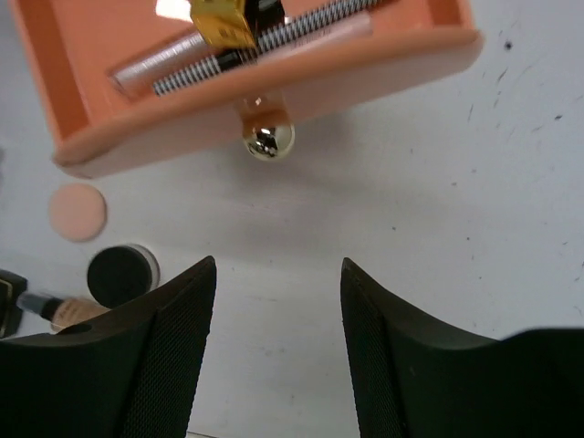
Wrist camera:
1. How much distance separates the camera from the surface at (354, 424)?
36.2 cm or so.
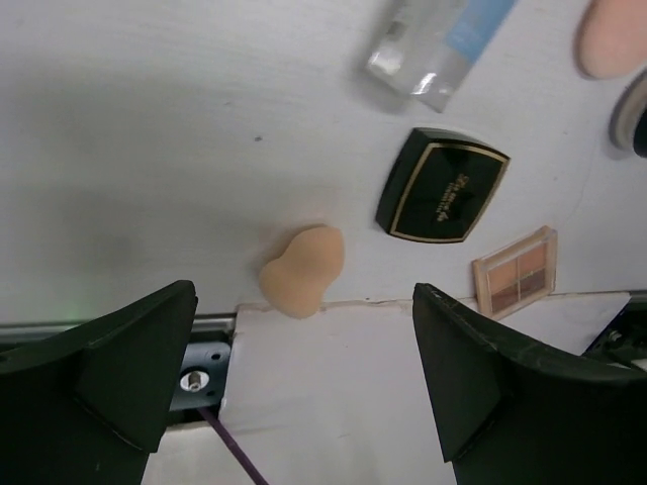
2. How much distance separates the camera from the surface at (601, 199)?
30.8 cm or so.
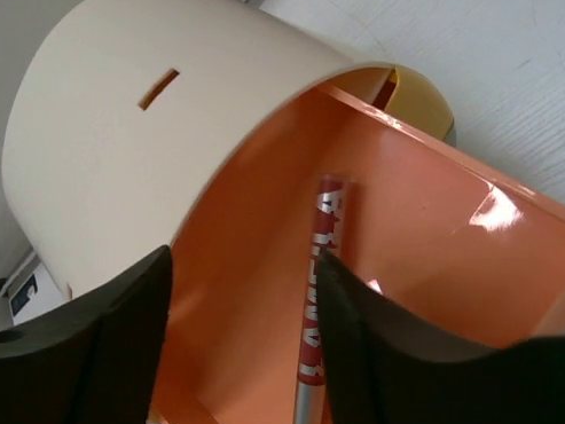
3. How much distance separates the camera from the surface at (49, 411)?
6.4 cm or so.
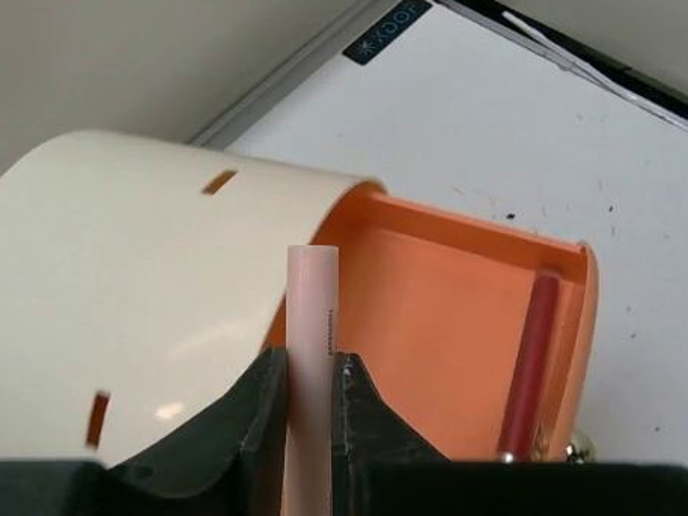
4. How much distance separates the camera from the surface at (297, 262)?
14.5 cm or so.
